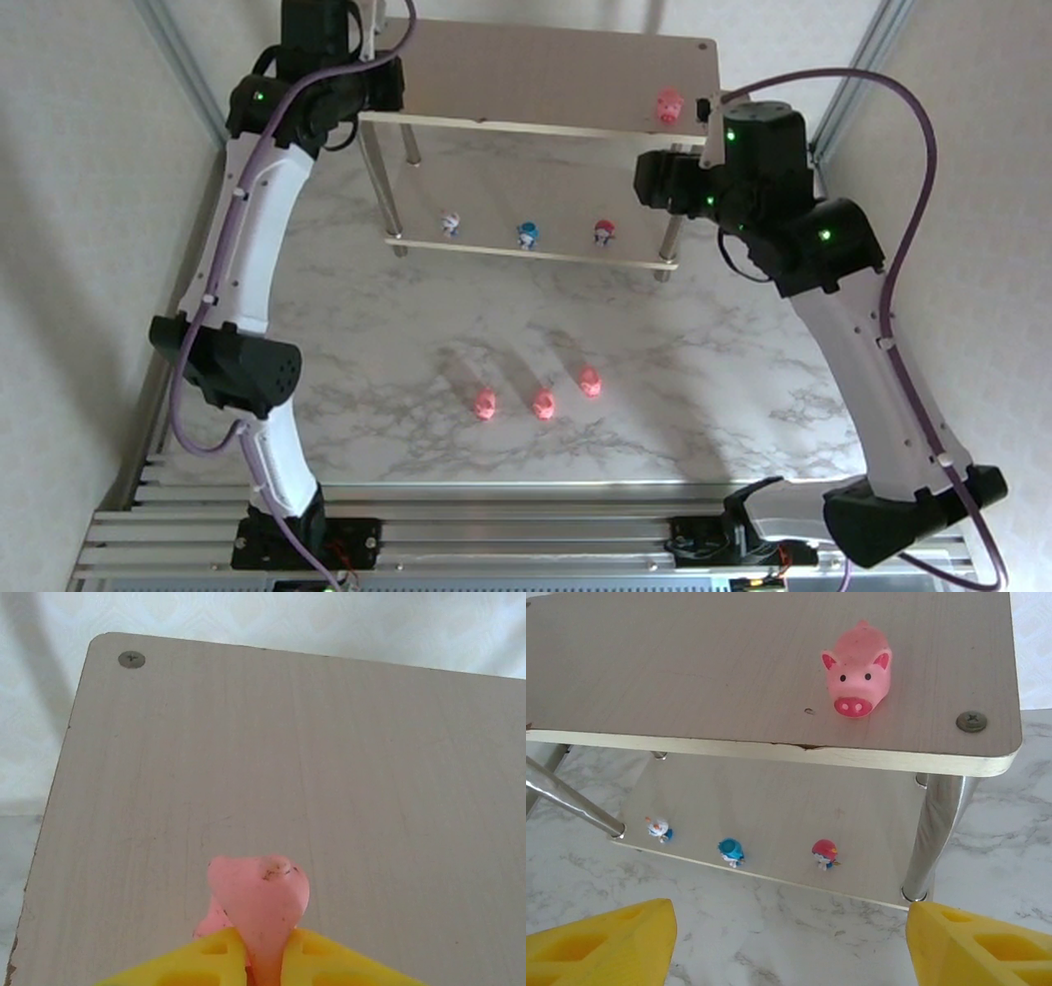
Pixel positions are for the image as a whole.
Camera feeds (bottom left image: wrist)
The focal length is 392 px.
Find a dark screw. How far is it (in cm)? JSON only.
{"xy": [131, 659], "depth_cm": 18.2}
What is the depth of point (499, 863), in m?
0.160
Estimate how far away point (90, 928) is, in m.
0.121
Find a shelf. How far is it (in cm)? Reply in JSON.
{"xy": [394, 791], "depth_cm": 16.9}
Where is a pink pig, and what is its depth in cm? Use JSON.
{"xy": [258, 891], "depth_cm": 8.9}
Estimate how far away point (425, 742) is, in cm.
18.7
